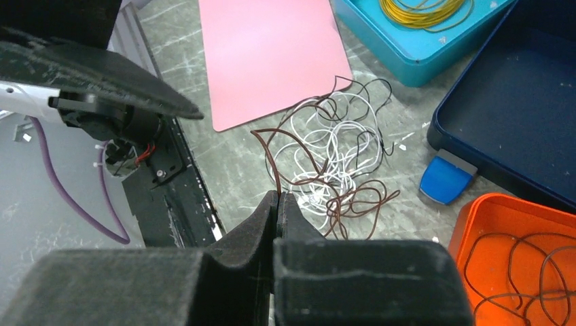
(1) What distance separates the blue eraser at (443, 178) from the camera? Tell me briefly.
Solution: The blue eraser at (443, 178) lies at roughly 317 mm from the camera.
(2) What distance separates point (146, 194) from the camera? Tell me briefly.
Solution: Point (146, 194) lies at roughly 452 mm from the camera.
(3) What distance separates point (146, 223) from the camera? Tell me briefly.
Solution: Point (146, 223) lies at roughly 440 mm from the camera.
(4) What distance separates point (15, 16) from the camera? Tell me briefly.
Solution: Point (15, 16) lies at roughly 126 mm from the camera.
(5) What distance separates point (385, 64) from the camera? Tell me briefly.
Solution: Point (385, 64) lies at roughly 385 mm from the camera.
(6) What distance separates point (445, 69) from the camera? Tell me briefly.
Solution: Point (445, 69) lies at roughly 362 mm from the camera.
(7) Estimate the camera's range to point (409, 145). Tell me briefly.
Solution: From where the picture was taken, point (409, 145) is about 357 mm away.
